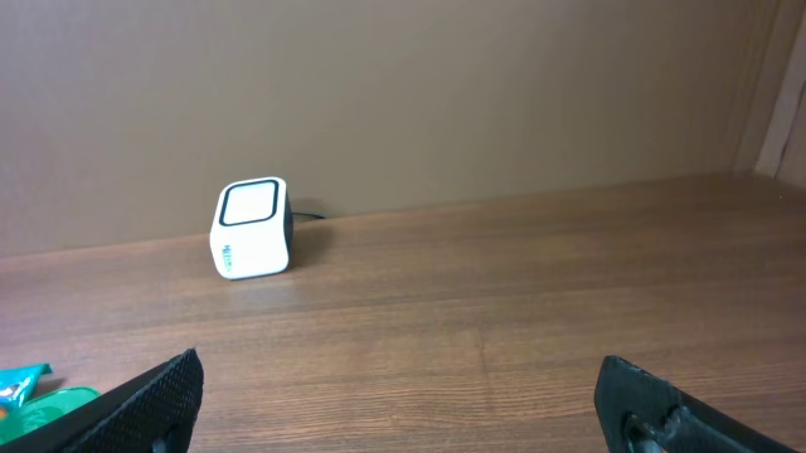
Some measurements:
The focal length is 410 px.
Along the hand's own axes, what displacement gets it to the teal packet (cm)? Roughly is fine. left by 34 cm, down by 20 cm, forward by 20 cm
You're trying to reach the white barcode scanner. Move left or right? left
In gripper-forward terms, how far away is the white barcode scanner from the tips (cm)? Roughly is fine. 38 cm
